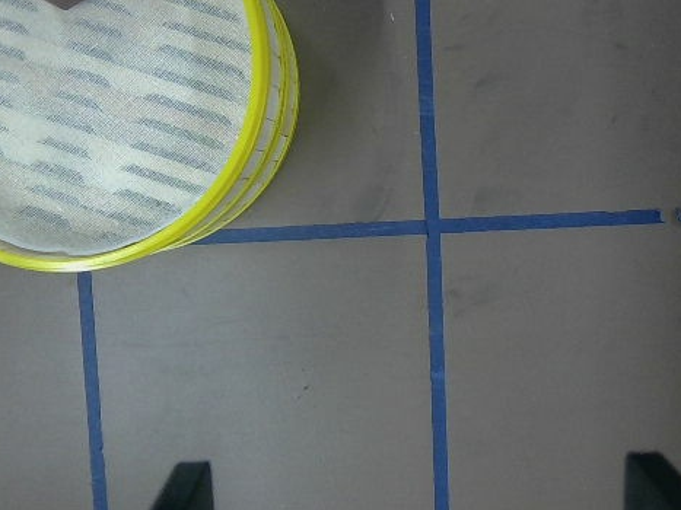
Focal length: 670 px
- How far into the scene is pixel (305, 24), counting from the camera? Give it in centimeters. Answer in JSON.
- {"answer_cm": 44.9}
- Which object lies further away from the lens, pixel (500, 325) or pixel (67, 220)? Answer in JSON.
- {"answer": "pixel (500, 325)"}
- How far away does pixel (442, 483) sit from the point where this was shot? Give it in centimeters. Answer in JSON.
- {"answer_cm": 48.3}
